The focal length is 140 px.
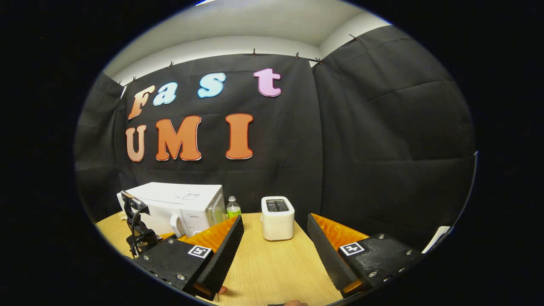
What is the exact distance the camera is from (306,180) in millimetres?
907

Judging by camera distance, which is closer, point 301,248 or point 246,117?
point 301,248

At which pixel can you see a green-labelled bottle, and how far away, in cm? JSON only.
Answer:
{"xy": [232, 208], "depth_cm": 53.3}

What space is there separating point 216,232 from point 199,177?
0.798 metres

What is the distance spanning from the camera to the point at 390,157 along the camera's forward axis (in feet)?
1.590

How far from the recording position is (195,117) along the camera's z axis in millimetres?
767

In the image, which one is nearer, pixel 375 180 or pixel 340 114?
pixel 375 180

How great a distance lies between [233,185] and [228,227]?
0.741 m

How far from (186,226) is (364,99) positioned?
106.4cm

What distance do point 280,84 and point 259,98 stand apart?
22.7cm

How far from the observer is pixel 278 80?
901mm

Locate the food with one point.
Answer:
(222,290)

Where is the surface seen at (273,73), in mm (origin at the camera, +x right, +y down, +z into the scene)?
(3, -724, 879)

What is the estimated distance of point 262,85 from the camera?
856mm

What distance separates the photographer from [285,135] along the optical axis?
0.893 meters

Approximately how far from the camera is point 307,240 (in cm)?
43.9

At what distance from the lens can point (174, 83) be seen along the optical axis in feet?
2.333

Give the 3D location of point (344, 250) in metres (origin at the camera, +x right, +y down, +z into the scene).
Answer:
(0.048, 0.072, 0.061)

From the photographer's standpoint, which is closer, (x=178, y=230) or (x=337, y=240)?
(x=337, y=240)
